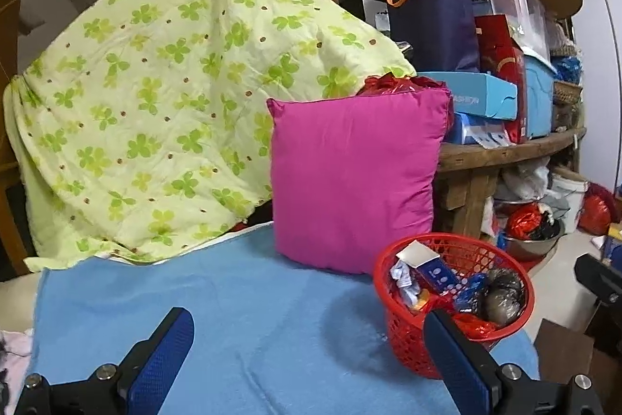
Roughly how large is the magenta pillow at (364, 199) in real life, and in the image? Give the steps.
Actual size ≈ 34.6 cm
Opposite edges: (359, 96), (368, 272)
Size in pixels = √((368 − 359)² + (272 − 96)²) = 176 px
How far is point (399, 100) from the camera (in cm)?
46.6
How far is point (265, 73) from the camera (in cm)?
77.1
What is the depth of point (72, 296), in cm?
55.3
